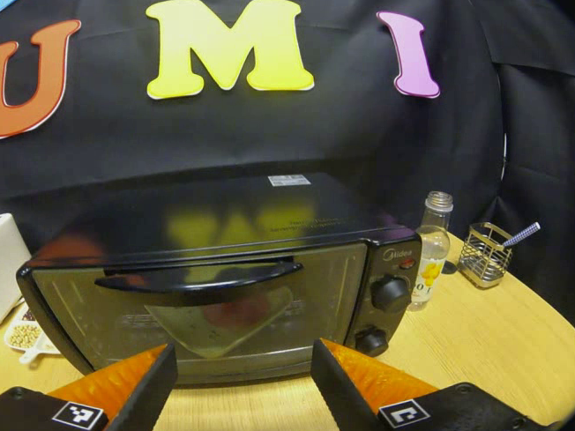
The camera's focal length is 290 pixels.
Next, the distance between the oven at (x=223, y=286) and the surface at (x=85, y=162).
Answer: about 44.6cm
Next, the distance between the surface at (x=378, y=219) and the surface at (x=322, y=234).
Answer: about 5.6cm
Need depth of the surface at (x=459, y=95) from the camera.
Answer: about 61.2cm
the depth at the oven at (x=223, y=286)?
Answer: about 15.1cm
Is the distance from the camera to the surface at (x=395, y=48) smaller than the distance from the camera to the surface at (x=378, y=219)? (Y/N)
Answer: N
Camera distance of the surface at (x=142, y=149)?
Answer: about 44.1cm
From this vantage point, how far off is the surface at (x=85, y=162)?
Answer: about 41.0cm
Judge whether the surface at (x=425, y=153) lies more than 27cm away from the camera. (Y/N)
Answer: Y
